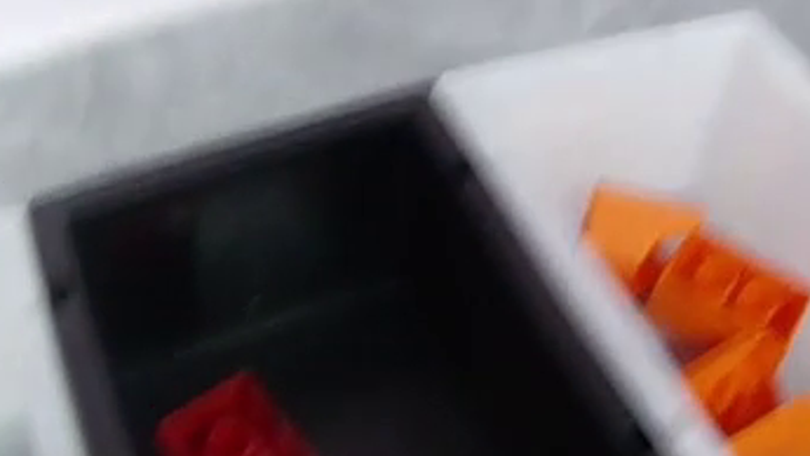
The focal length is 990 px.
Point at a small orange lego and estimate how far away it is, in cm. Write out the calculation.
Location: (630, 229)
Edges: (594, 193), (664, 249)
Apparent span = sqrt((664 - 594)^2 + (249 - 193)^2) = 90 px
Actual span: about 2.9 cm
Depth = focal length * actual span / apparent span = 990 * 2.9 / 90 = 31.9 cm
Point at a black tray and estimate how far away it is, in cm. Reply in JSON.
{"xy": [336, 259], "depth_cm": 30.0}
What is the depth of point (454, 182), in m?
0.257
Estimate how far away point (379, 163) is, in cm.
27.7
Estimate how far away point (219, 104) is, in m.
0.370
